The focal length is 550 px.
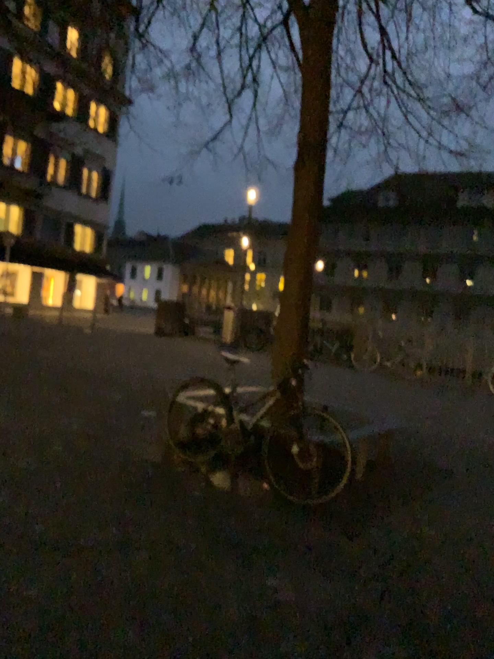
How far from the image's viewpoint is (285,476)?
442cm

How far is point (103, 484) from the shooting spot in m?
3.67

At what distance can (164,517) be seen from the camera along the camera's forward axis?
3281mm

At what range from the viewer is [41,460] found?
3936 mm

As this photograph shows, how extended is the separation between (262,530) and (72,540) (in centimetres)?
111

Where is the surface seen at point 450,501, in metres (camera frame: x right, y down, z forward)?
(1.61, 1.41, 4.36)

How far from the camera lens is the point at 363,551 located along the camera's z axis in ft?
10.5

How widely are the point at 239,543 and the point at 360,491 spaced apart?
5.13ft

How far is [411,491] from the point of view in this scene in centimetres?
449

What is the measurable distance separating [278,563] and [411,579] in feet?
2.35

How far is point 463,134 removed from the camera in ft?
14.2

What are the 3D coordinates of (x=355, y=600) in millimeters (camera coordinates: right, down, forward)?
(518, 1317, 2631)

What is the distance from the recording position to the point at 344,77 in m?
3.84

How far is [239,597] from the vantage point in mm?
2498

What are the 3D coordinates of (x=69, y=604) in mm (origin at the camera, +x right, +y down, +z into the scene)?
(-722, 1155, 2266)
